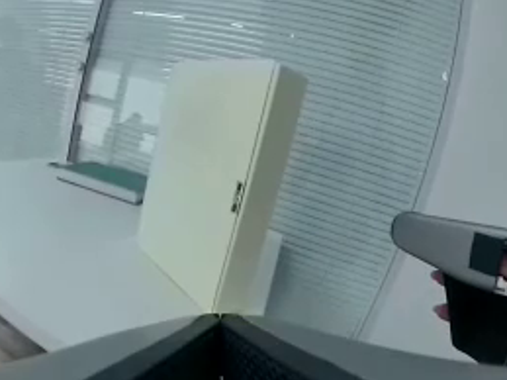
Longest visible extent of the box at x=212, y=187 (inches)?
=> 12.0
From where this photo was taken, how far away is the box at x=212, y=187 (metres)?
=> 0.360
